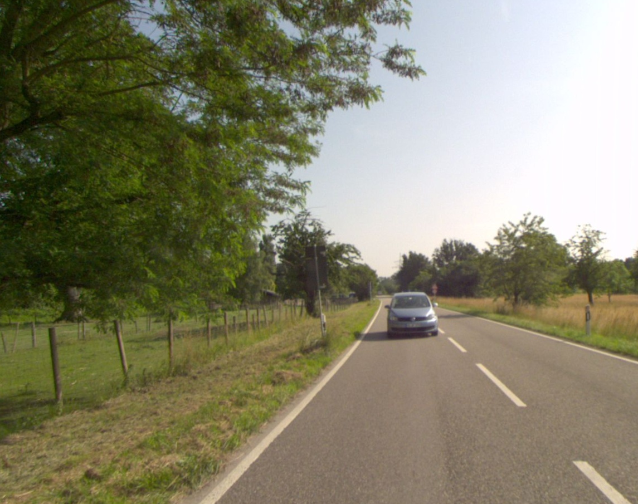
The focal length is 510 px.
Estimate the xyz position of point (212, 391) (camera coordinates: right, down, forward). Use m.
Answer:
(-1.99, 2.76, 10.36)

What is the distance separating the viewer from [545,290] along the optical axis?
29175mm

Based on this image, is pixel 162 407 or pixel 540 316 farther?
pixel 540 316

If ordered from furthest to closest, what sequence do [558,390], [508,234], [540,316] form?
1. [508,234]
2. [540,316]
3. [558,390]

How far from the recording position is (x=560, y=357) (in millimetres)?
10674

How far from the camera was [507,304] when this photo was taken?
95.8 ft

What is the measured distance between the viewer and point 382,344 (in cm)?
1609

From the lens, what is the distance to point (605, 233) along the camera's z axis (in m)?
42.6

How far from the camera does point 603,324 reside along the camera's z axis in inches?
602

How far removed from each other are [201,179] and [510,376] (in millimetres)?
6160

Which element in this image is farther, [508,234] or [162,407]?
[508,234]

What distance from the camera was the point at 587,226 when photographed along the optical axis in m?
43.5

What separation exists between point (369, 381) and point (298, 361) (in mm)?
2900

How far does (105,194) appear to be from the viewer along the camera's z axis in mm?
10687

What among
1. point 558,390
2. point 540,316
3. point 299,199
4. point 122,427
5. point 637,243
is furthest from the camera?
point 637,243

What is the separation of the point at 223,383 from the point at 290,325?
1622 centimetres

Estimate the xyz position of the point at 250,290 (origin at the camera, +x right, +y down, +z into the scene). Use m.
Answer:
(-9.83, 6.34, 83.00)

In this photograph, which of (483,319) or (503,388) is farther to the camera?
(483,319)

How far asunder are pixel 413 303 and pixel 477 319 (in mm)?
5444

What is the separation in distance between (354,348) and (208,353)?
422cm

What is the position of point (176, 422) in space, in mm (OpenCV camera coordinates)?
(-1956, 2464, 7604)

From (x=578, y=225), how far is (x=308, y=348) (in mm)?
39395

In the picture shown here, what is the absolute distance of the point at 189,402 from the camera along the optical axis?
30.8 ft
